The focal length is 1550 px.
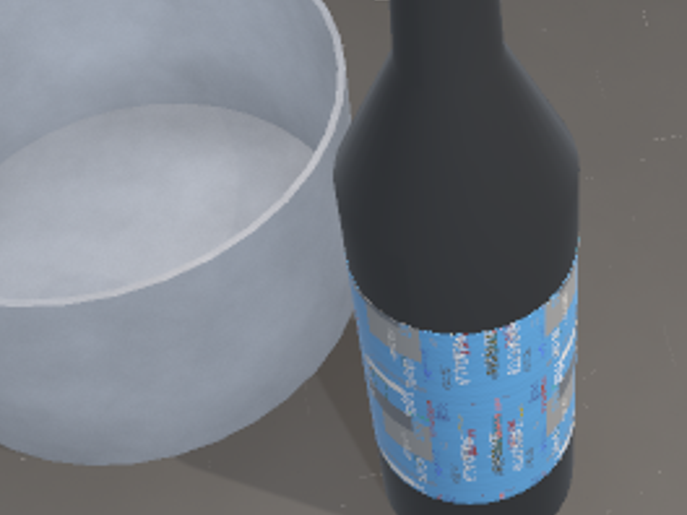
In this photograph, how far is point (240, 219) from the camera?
0.707 metres

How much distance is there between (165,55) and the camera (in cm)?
72.9

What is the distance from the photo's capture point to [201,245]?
70.1 cm

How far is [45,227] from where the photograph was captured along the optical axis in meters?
0.716

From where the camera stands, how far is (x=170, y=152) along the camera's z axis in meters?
0.736

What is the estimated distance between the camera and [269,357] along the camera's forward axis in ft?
2.046

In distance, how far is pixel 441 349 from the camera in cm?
49.1
